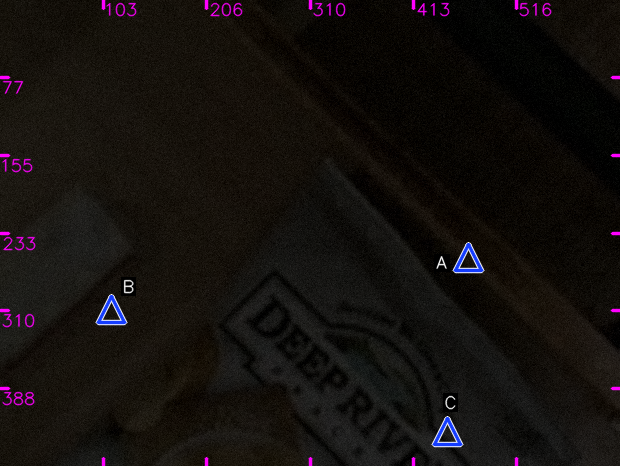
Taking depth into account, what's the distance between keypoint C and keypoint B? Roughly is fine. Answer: 132 mm
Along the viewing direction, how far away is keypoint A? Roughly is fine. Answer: 353 mm
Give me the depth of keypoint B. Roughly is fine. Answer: 454 mm
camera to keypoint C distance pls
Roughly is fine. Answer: 399 mm
